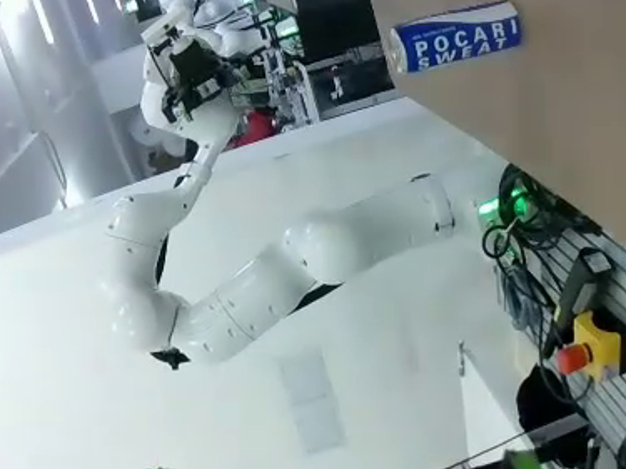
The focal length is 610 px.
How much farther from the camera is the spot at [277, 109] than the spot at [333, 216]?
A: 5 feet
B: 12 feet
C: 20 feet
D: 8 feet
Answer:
D: 8 feet
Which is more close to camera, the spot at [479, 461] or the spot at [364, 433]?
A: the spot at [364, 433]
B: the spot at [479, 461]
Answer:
B: the spot at [479, 461]
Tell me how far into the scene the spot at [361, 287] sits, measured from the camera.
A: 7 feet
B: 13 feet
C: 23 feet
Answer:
A: 7 feet
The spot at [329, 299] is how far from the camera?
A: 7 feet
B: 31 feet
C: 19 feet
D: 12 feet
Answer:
A: 7 feet
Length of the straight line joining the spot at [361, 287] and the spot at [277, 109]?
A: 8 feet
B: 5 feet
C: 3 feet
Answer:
B: 5 feet
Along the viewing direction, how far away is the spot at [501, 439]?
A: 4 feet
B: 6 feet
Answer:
A: 4 feet
